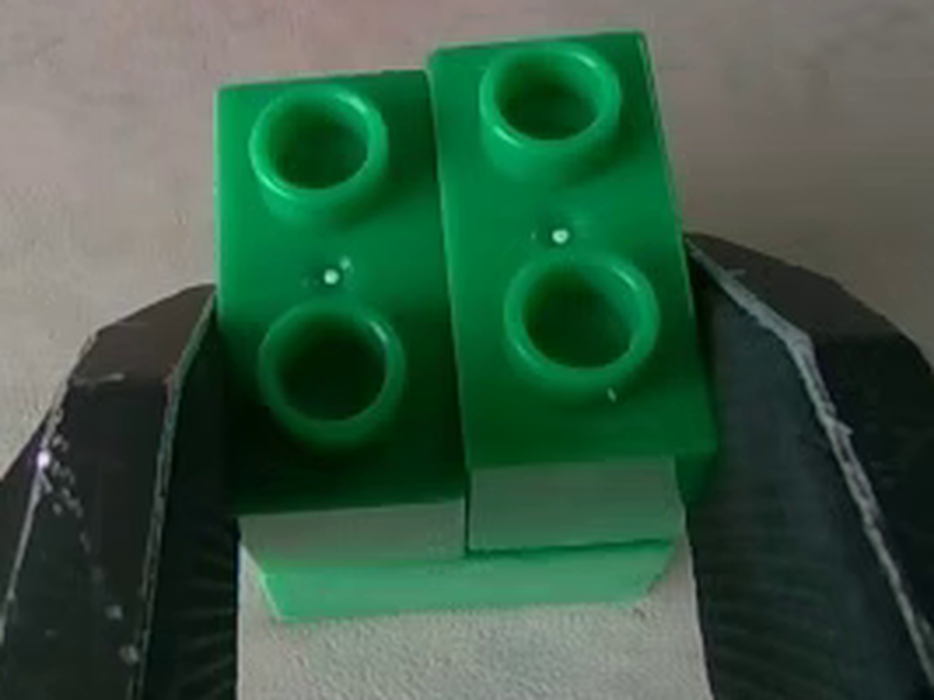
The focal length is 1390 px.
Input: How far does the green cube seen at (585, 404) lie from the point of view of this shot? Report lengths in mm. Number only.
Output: 91
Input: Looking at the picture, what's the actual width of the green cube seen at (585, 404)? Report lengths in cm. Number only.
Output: 1.6
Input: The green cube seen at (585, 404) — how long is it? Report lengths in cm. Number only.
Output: 3.8
